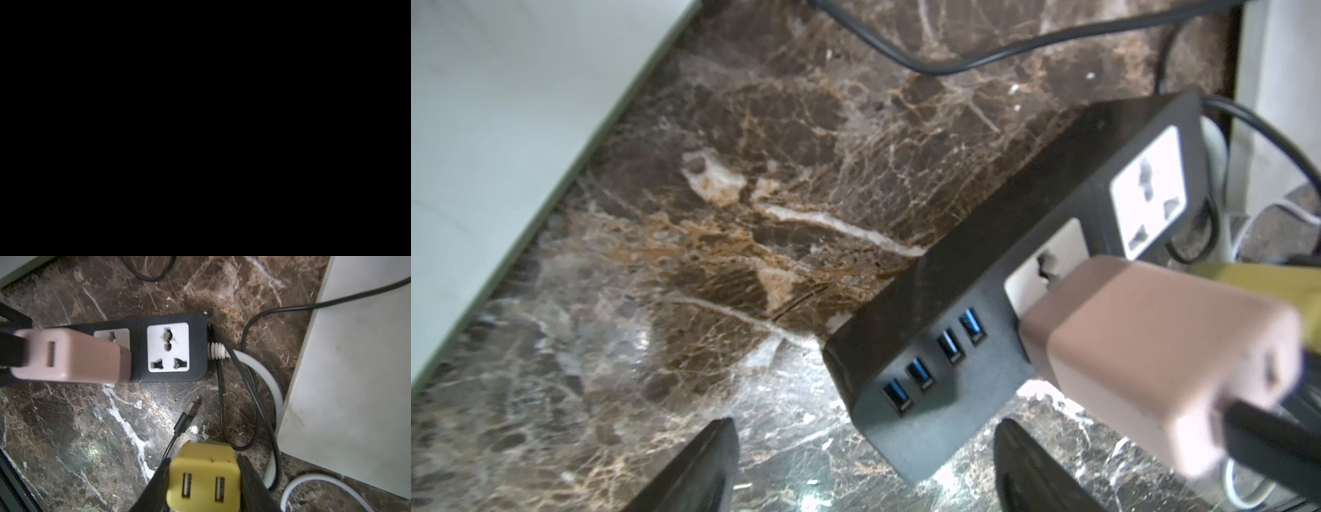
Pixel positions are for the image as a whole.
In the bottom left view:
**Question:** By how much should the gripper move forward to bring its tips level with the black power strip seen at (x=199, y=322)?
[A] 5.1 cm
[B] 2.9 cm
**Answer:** [A]

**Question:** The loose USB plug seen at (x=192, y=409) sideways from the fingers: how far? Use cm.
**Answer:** Left: 1.2 cm

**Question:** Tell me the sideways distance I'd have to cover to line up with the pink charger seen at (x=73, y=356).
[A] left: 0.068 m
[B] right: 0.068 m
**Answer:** [A]

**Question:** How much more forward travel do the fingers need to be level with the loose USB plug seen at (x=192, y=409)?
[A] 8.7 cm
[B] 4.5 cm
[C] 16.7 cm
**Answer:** [B]

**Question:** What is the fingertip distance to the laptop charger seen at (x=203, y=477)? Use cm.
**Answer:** 1.6 cm

